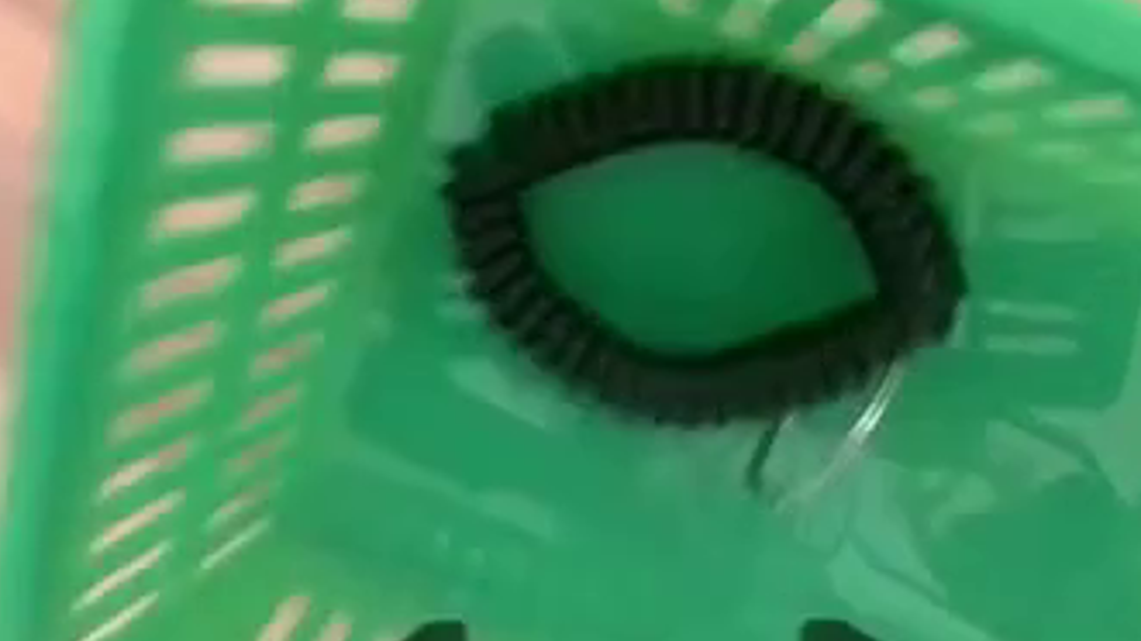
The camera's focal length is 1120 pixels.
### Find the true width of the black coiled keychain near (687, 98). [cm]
~5.2 cm

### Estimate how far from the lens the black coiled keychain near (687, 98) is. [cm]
~12.7 cm

